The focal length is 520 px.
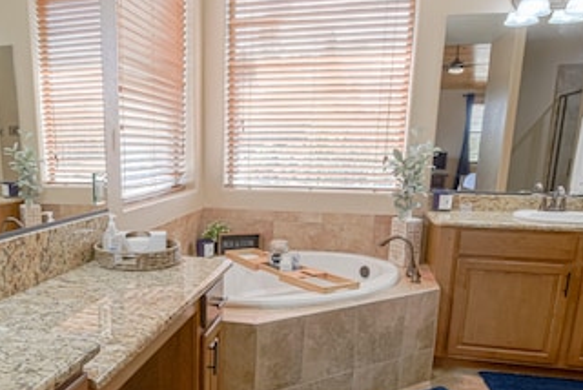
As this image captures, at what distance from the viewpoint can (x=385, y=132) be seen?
3.51 m

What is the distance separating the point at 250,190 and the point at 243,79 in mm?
723

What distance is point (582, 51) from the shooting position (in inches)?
134

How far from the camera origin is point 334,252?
3.47 metres

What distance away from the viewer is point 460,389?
114 inches

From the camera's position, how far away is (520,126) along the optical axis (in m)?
3.42

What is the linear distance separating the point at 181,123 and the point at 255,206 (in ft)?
2.49

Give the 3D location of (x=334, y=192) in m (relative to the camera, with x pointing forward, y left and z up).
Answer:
(3.52, -0.25, 0.00)

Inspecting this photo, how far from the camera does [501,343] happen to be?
3.07 meters

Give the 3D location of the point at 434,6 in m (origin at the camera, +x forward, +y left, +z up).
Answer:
(3.40, -0.79, 1.06)

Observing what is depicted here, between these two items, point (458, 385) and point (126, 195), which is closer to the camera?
point (126, 195)

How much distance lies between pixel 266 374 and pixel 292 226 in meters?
1.41

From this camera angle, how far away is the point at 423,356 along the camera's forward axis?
9.38 ft

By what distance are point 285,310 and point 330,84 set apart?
169cm

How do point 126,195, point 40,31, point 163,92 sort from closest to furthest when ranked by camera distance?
point 40,31, point 126,195, point 163,92

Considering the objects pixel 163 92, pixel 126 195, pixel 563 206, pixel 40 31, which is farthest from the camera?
pixel 563 206

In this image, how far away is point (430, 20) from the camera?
3.41m

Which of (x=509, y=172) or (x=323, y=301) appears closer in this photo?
(x=323, y=301)

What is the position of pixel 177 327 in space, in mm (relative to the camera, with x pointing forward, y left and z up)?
(1569, 362, -418)

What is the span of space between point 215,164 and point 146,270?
1.73 meters

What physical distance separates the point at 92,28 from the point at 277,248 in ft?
5.88

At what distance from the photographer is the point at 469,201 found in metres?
3.46

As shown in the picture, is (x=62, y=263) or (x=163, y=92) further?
(x=163, y=92)
